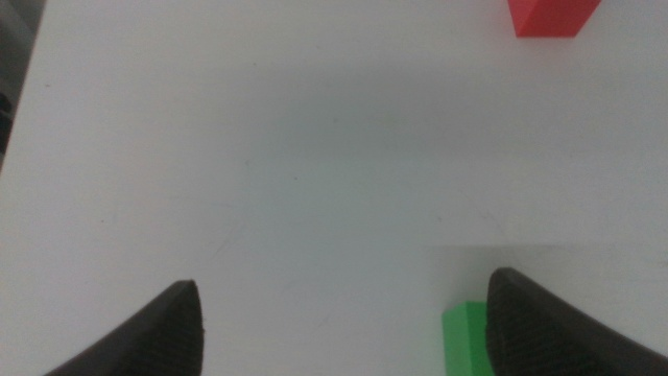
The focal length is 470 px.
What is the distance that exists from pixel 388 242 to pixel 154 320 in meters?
0.247

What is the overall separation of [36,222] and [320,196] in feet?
0.655

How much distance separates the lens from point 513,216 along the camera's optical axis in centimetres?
34.0

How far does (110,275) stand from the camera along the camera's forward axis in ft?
1.040

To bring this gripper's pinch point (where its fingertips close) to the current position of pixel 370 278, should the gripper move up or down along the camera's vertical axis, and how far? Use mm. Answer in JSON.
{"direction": "down", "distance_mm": 30}

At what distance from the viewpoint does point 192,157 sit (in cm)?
35.5

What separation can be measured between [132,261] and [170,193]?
0.176 feet

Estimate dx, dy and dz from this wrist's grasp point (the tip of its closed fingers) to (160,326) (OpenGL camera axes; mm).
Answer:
(-38, 4, 25)

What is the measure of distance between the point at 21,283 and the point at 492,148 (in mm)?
345

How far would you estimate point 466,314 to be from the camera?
27.2 cm

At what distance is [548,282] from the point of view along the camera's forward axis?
1.050 feet

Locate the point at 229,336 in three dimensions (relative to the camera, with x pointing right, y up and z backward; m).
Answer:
(-0.066, -0.095, -0.302)

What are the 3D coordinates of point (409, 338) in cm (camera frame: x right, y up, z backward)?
(4.9, -9.6, -30.3)

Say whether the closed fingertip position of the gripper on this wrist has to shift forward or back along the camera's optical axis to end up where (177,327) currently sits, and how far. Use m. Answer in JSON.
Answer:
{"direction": "back", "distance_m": 0.018}

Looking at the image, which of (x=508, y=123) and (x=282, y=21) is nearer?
(x=508, y=123)

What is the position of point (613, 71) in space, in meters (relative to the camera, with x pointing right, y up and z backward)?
(0.237, 0.099, -0.402)

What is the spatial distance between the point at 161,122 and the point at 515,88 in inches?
11.23

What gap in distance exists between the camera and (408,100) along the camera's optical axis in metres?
0.382

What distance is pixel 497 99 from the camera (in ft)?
1.263

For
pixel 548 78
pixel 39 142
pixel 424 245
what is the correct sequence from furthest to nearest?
1. pixel 548 78
2. pixel 39 142
3. pixel 424 245

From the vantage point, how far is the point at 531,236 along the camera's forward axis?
1.094 ft

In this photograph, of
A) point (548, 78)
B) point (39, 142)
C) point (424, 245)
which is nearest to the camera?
point (424, 245)

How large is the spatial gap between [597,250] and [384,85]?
0.655ft

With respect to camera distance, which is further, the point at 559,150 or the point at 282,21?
the point at 282,21

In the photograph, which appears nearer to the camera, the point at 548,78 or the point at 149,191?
the point at 149,191

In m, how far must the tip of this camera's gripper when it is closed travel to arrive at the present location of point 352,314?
0.196

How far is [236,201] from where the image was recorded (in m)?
0.341
